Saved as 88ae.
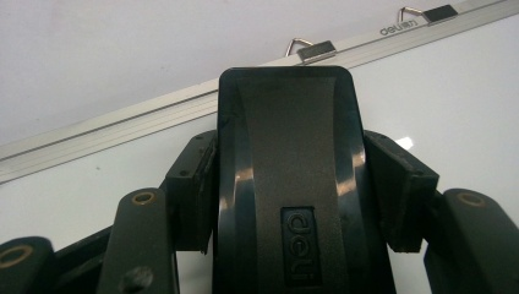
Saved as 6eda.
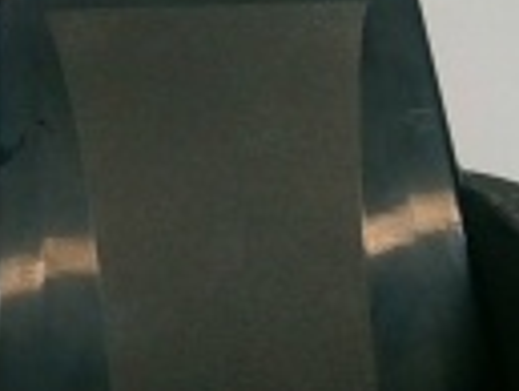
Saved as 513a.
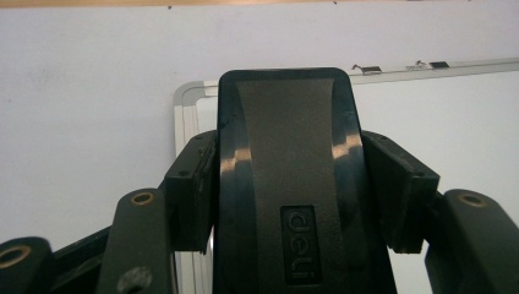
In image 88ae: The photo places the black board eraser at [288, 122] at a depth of 89 millimetres.
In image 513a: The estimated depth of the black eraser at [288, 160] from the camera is 85 millimetres.
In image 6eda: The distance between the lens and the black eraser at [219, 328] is 82 millimetres.
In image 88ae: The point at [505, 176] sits 115 millimetres from the camera.
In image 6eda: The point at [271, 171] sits 91 millimetres from the camera.
